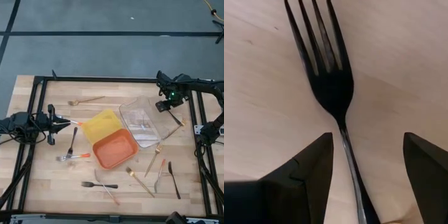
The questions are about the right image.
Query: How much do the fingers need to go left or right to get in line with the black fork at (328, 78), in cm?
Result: Best guess: 2.3 cm to the left.
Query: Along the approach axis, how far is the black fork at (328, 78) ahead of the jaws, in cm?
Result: Approximately 1.5 cm.
